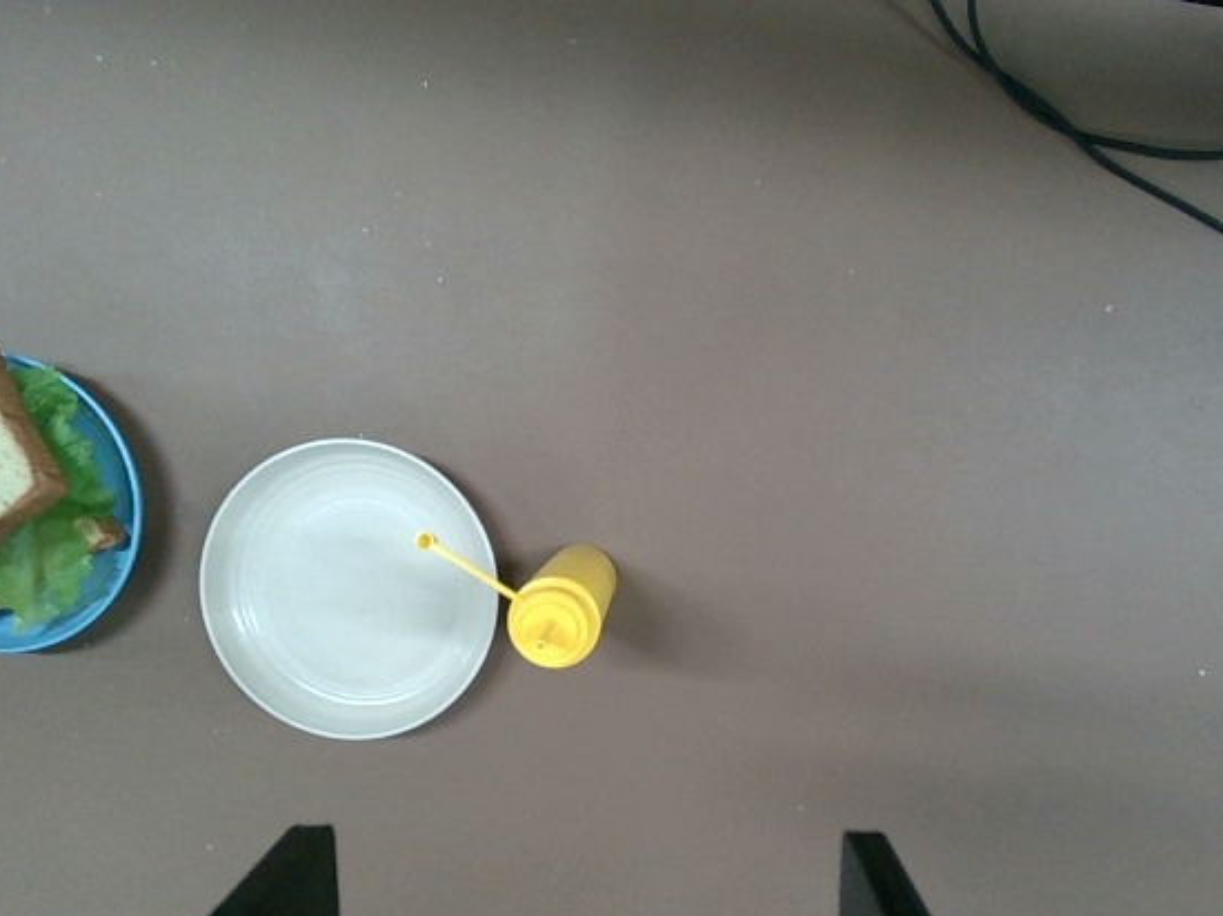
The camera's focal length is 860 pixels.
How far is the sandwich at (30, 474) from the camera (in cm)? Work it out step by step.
Physical size ~ 16.8 cm
Endpoints: (30, 370), (30, 625)
Size in the image = 625 - 370 = 255 px
Depth = focal length * physical size / size in the image = 860 * 16.8 / 255 = 56.7 cm
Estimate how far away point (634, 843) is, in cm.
59.8
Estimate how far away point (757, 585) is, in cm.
57.5
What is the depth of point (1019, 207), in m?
0.545
